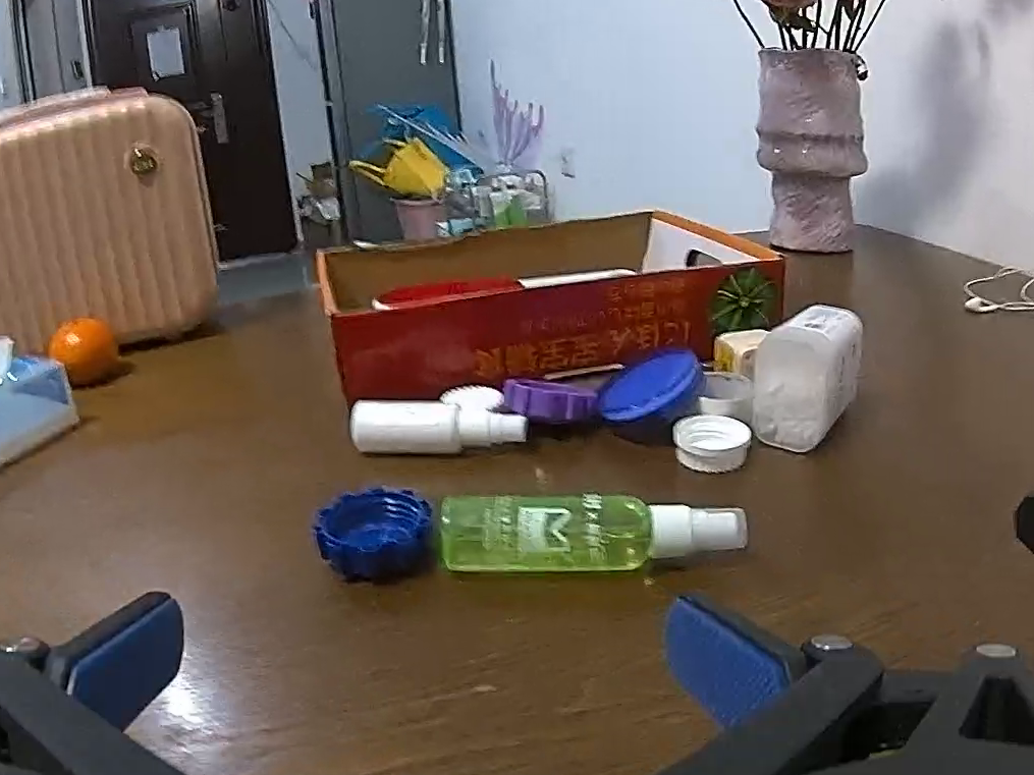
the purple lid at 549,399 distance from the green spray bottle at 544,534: 5.3 in
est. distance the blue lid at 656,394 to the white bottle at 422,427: 5.2 in
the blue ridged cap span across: 2.1 in
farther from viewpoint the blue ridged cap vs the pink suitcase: the pink suitcase
